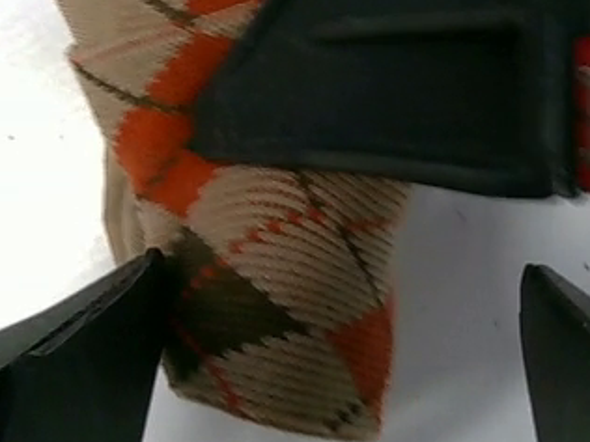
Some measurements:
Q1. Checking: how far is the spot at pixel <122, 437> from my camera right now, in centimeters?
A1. 12.7 centimeters

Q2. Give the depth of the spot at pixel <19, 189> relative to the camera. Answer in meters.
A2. 0.180 meters

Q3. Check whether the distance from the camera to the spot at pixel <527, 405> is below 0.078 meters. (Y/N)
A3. N

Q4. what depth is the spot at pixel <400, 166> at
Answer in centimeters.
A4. 10.2 centimeters

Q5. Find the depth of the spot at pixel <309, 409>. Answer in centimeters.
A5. 12.1 centimeters

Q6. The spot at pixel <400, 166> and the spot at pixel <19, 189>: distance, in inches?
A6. 4.4 inches

